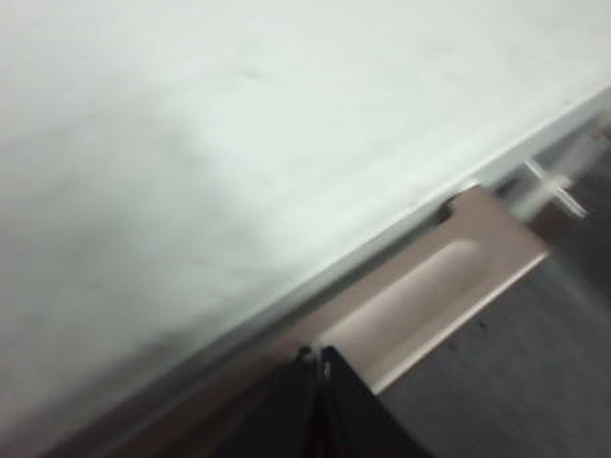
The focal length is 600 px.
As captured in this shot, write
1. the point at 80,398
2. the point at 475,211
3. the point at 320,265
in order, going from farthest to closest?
the point at 475,211, the point at 320,265, the point at 80,398

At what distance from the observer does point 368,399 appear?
0.095 meters

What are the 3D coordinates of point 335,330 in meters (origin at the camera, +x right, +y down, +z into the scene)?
(0.007, 0.022, 0.132)

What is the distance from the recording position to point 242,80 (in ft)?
0.482

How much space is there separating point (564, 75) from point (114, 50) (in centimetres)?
11.9

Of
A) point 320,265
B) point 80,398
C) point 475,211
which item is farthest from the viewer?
point 475,211

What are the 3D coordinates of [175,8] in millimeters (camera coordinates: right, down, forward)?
(-33, -56, 156)

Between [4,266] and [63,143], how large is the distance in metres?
0.030

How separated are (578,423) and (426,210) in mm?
244

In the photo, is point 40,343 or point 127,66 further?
point 127,66

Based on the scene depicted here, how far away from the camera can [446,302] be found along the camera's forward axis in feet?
0.456

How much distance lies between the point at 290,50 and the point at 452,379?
238 mm

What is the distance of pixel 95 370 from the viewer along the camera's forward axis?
0.111m

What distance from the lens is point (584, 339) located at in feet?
1.175

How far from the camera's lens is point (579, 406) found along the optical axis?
1.105ft

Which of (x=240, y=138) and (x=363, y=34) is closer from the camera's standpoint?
(x=240, y=138)

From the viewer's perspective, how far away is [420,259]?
0.144 m

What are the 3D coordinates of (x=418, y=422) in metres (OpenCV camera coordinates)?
(0.060, 0.102, 0.321)

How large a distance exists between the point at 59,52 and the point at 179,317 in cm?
7.2

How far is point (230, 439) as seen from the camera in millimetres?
85

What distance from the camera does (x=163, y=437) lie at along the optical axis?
4.54 inches

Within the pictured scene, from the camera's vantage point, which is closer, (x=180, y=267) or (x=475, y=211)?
(x=180, y=267)

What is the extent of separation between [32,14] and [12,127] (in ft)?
0.114
